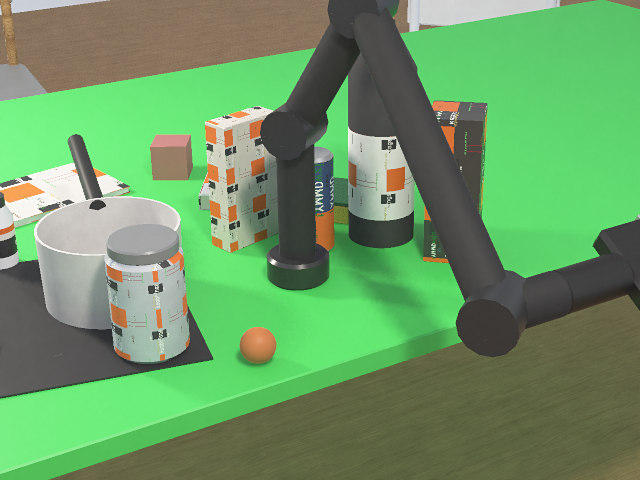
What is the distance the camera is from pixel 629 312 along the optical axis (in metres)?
2.693

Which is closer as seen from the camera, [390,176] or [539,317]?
[539,317]

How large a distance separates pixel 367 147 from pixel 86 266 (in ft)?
1.287

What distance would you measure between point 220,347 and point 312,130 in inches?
10.64

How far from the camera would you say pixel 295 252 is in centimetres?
134.4

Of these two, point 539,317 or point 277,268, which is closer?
point 539,317

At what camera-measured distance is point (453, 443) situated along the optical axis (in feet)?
7.261

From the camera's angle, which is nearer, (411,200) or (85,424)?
(85,424)

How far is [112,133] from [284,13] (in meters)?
3.803

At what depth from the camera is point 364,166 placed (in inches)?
55.77

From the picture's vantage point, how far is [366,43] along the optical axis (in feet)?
3.813

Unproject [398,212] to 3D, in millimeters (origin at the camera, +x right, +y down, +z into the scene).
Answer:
(102, -36, 1441)

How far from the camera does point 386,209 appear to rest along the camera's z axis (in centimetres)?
143.4

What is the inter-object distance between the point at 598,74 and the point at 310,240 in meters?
1.042

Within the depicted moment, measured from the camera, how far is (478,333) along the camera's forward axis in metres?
1.007

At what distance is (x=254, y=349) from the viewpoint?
46.23 inches

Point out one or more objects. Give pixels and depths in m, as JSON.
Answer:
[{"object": "ball", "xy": [258, 345], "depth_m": 1.174}, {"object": "block", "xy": [171, 157], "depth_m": 1.673}]

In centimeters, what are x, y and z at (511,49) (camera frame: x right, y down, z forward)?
(40.5, -40.3, 233.9)
